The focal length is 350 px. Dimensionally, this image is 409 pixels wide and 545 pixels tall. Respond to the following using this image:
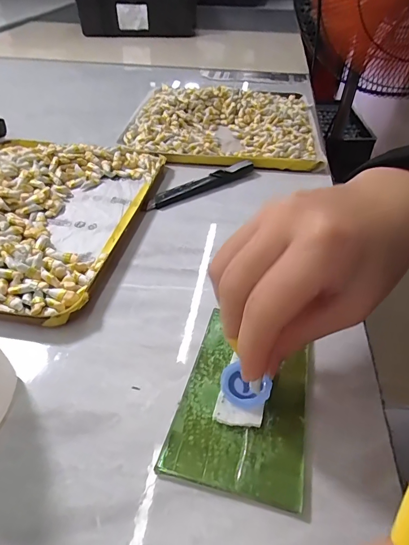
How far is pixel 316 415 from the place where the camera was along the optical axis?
193mm

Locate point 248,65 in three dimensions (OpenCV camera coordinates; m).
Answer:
(0.144, -0.685, 1.170)

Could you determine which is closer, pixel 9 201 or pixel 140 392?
pixel 140 392

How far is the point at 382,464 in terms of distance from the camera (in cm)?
17.5

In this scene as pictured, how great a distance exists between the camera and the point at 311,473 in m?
0.17

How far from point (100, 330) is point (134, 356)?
33 mm

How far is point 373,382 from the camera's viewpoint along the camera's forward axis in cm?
20.7

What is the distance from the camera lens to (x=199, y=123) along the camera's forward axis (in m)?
0.47

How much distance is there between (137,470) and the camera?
17.2cm

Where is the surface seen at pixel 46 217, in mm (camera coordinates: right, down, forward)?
(-142, -50, 319)

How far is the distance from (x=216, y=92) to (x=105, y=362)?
1.359 ft

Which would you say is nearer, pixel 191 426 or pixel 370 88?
pixel 191 426

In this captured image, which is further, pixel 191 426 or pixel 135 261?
pixel 135 261

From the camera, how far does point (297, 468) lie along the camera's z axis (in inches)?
6.73

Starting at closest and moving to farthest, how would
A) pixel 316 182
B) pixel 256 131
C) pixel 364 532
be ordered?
pixel 364 532 < pixel 316 182 < pixel 256 131

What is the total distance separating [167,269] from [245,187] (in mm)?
139

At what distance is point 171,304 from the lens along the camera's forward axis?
0.25 metres

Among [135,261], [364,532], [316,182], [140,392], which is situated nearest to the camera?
[364,532]

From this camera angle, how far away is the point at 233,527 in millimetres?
156

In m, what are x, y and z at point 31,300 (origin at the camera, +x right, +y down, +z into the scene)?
(-0.114, 0.018, 0.234)

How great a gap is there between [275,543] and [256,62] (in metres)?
1.27

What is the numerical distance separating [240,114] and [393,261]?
1.231ft

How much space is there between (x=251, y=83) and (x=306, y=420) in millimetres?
614
